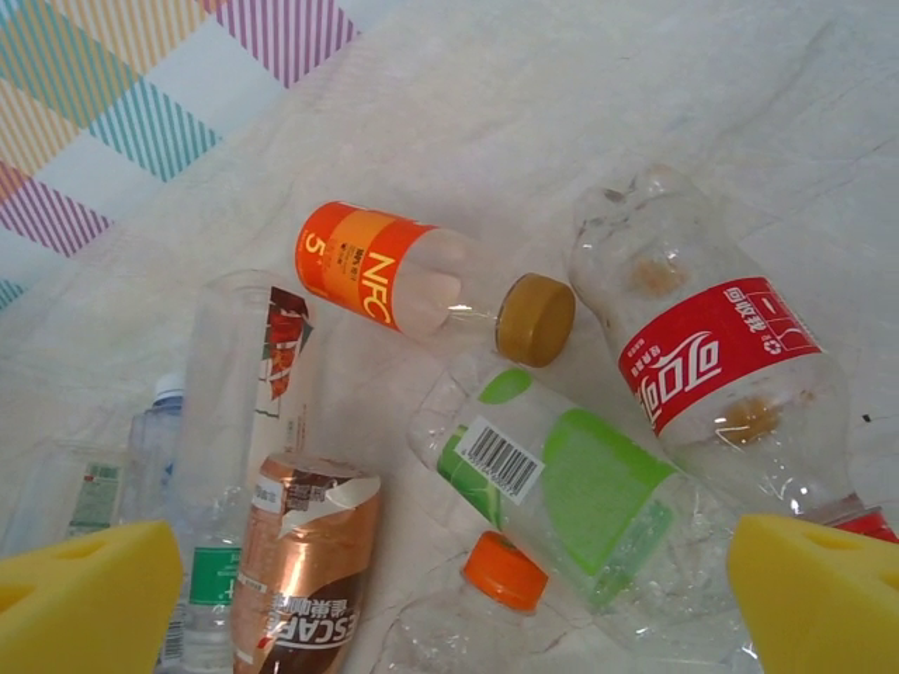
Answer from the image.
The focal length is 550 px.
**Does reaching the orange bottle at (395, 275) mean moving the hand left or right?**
left

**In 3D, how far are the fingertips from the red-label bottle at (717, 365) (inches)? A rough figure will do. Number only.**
5

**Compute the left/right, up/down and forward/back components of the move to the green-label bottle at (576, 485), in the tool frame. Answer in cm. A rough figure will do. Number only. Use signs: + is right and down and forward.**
(+4, +5, +8)

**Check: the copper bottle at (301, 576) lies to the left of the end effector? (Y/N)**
Y.

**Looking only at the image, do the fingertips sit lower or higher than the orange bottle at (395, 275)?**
Lower.

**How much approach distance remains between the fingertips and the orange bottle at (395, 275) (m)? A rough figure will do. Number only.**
0.18

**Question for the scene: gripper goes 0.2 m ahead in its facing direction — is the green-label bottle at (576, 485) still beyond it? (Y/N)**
N.

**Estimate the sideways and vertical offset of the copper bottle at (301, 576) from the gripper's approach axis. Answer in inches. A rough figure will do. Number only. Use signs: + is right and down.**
(-2, +5)

